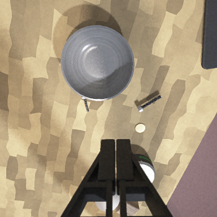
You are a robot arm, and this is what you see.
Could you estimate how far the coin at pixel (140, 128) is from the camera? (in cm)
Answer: roughly 35.5 cm
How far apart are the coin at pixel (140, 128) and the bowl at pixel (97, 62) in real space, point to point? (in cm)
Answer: roughly 16.7 cm
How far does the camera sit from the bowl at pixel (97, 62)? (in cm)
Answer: roughly 30.0 cm
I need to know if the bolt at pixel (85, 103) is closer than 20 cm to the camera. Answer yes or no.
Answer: no
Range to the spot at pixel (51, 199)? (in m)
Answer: roughly 0.439 m
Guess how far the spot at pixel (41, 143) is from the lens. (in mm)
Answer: roughly 371 mm
